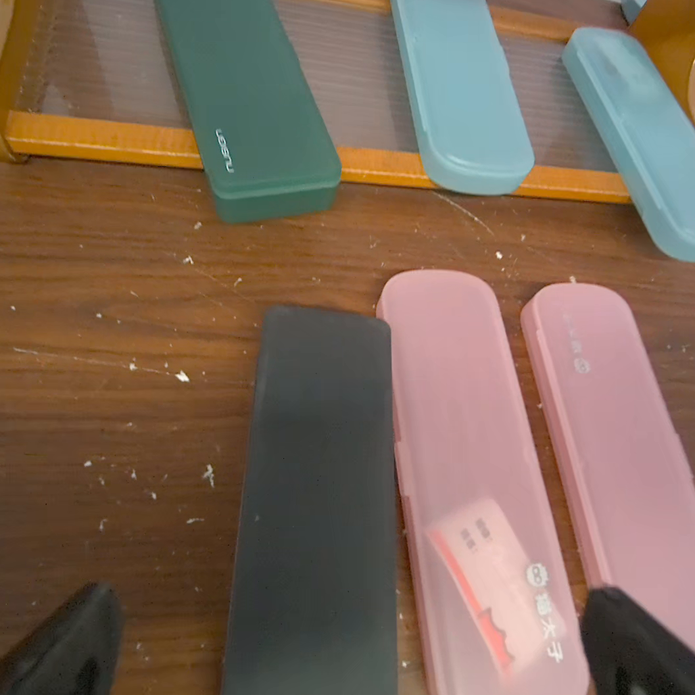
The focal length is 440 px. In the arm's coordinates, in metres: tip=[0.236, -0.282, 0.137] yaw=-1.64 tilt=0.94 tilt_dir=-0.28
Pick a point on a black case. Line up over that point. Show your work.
Black case: at (312, 626)
Spot straight below the gripper: (299, 582)
Gap right in the image ≈ 0.006 m
Gap up in the image ≈ -0.015 m
Image right, in the arm's axes = (cos(yaw), sin(yaw)) = (cos(-1.64), sin(-1.64)) = (-0.069, -0.998)
Image up, in the arm's axes = (-sin(yaw), cos(yaw)) = (0.998, -0.069)
Move = gap right × image right + gap up × image up = 0.006 × (-0.069, -0.998) + (-0.015) × (0.998, -0.069) = (-0.015, -0.005) m
New position = tip + move = (0.236, -0.282) + (-0.015, -0.005) = (0.221, -0.287) m
Distance to move = √((-0.015)² + (-0.005)²) = 0.016 m
Lined up to begin with (within 0.02 m)? 0.016 < 0.02, so yes
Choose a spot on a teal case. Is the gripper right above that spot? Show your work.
Teal case: at (465, 108)
Spot straight below the gripper: (299, 582)
Gap right in the image ≈ 0.093 m
Gap up in the image ≈ 0.264 m
Image right, in the arm's axes = (cos(yaw), sin(yaw)) = (cos(-1.64), sin(-1.64)) = (-0.069, -0.998)
Image up, in the arm's axes = (-sin(yaw), cos(yaw)) = (0.998, -0.069)
Move = gap right × image right + gap up × image up = 0.093 × (-0.069, -0.998) + 0.264 × (0.998, -0.069) = (0.257, -0.111) m
New position = tip + move = (0.236, -0.282) + (0.257, -0.111) = (0.493, -0.393) m
Distance to move = √(0.257² + (-0.111)²) = 0.280 m
Lined up (within 0.02 m)? 0.280 ≥ 0.02, so no
